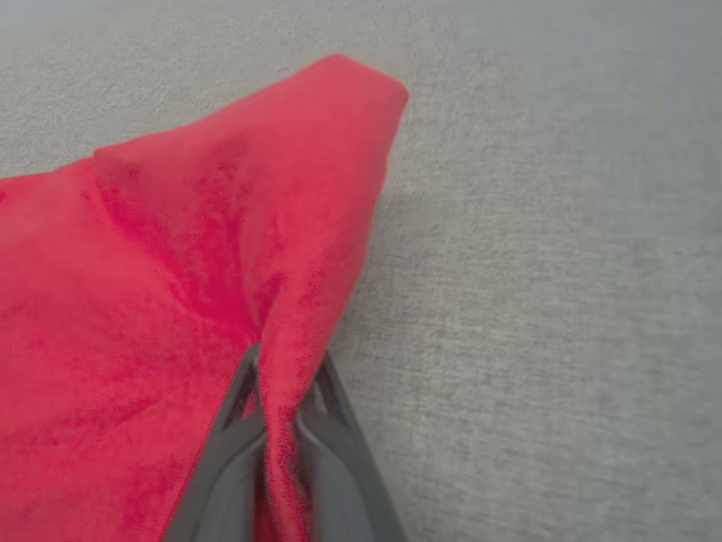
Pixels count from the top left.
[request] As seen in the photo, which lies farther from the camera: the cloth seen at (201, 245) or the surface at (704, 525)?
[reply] The cloth seen at (201, 245) is further.
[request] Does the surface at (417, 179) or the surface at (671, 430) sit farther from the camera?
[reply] I'd go with the surface at (417, 179).
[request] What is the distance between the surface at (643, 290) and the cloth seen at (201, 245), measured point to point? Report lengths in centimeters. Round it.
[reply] About 10 centimeters.
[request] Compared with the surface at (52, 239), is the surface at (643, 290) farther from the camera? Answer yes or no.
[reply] no
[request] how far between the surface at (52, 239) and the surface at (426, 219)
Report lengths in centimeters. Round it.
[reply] Around 11 centimeters.
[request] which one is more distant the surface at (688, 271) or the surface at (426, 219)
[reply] It would be the surface at (426, 219).
